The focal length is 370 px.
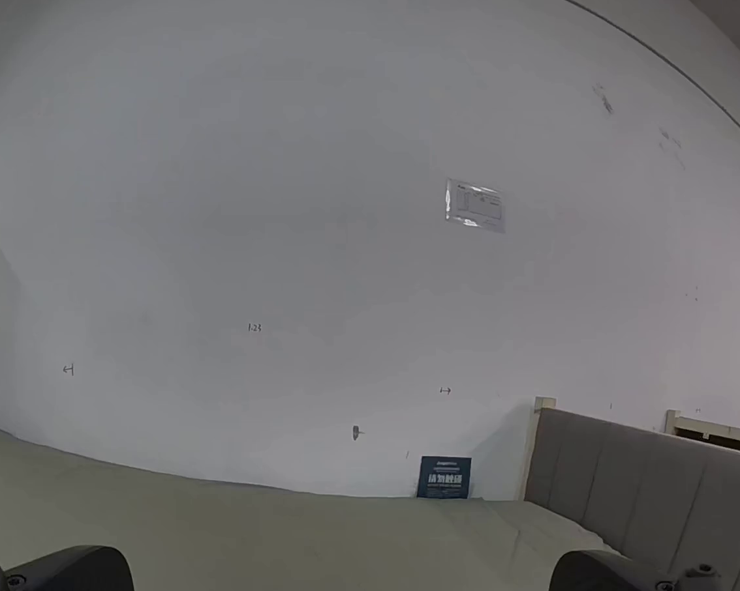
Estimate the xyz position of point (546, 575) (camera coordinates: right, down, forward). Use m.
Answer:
(0.360, 0.519, 0.523)

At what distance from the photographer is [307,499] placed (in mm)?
901

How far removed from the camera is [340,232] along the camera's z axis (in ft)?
3.83

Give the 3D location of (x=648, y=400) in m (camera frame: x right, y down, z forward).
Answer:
(1.242, 0.393, 1.304)

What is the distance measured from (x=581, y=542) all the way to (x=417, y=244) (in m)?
0.97

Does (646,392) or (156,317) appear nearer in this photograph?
(156,317)

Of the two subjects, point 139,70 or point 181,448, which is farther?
point 139,70

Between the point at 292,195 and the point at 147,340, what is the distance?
0.65 m

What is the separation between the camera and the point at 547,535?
2.309ft

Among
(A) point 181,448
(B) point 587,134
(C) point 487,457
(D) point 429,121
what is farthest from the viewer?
(B) point 587,134

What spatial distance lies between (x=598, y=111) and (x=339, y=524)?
203.7 cm

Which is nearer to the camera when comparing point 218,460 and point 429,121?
point 218,460

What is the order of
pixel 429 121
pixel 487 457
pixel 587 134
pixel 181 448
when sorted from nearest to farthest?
pixel 181 448, pixel 487 457, pixel 429 121, pixel 587 134

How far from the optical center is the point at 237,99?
118.2 cm

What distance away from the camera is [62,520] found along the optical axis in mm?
473

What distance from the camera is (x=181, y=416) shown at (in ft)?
3.25

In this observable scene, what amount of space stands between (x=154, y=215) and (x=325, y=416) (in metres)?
0.86

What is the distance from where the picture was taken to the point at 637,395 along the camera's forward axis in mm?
1293

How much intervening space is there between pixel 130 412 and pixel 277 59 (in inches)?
53.48

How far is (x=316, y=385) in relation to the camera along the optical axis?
42.47 inches

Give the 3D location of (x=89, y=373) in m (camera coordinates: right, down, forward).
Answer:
(-0.910, 0.213, 0.959)

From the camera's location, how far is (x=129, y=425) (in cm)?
95.3

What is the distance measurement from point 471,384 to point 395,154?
81.8 cm
